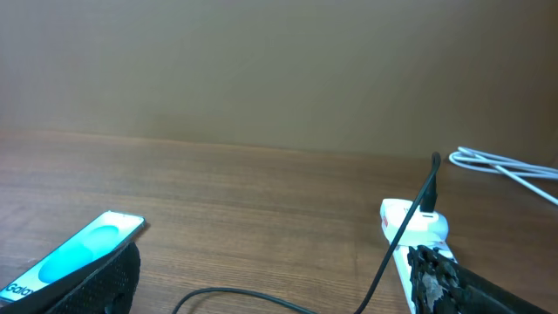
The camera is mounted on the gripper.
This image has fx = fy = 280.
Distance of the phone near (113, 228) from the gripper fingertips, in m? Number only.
0.350
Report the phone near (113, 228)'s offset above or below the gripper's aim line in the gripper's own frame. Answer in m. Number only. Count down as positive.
0.167
